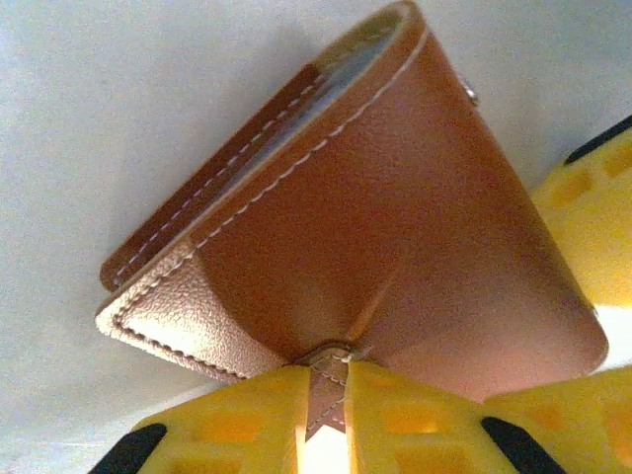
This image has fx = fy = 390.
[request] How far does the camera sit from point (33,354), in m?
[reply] 0.076 meters
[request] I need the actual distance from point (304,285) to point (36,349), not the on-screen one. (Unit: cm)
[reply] 5.5 centimeters
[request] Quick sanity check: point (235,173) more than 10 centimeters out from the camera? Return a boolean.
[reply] false
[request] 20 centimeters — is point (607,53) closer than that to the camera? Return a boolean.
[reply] true
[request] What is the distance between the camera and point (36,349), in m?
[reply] 0.076 meters
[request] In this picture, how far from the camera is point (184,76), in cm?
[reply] 6.7 centimeters
